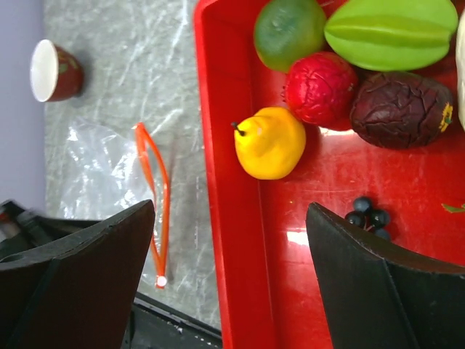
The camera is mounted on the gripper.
the green fruit at pixel (289, 25) ahead of fingertips along the tool axis = 7 inches
end effector lateral offset to the green fruit at pixel (289, 25) = 2 inches right
the red tray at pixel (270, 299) range from camera = 13 inches
